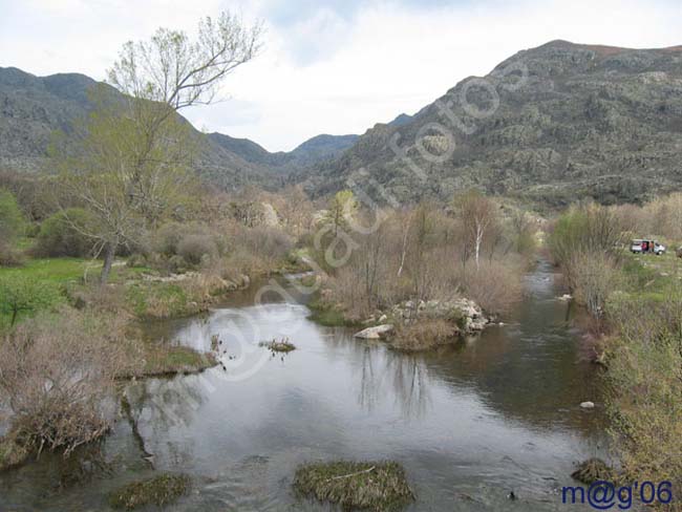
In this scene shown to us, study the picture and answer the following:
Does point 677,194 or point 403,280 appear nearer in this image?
point 403,280

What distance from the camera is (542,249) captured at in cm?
6575

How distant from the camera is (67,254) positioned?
39469 mm

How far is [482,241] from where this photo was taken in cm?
4100

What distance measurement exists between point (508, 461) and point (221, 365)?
1237cm

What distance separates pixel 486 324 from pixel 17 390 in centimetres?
2327

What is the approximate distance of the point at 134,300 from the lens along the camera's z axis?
28.6 m

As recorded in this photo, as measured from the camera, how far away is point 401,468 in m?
12.5

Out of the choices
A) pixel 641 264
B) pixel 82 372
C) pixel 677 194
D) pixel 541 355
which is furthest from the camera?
pixel 677 194

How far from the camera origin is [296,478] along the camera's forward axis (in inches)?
471

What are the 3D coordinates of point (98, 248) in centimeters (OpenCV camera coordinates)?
(-2053, -67, 4147)

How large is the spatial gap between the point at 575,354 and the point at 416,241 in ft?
52.6

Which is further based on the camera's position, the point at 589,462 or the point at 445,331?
the point at 445,331

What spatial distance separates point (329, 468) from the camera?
1230cm

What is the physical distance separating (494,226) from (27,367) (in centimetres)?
3708

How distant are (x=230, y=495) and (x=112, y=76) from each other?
66.9ft

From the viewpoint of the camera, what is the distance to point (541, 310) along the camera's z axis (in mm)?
31953

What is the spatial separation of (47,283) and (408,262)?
22678mm

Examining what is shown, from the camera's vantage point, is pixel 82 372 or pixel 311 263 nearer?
pixel 82 372

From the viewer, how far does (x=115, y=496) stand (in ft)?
35.8

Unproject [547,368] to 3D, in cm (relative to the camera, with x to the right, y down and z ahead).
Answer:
(874, 478, 2081)

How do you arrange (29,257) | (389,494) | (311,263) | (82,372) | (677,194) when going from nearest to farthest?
(389,494) → (82,372) → (29,257) → (311,263) → (677,194)

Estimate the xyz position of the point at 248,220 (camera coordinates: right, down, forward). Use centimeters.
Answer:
(-1257, -476, 6644)
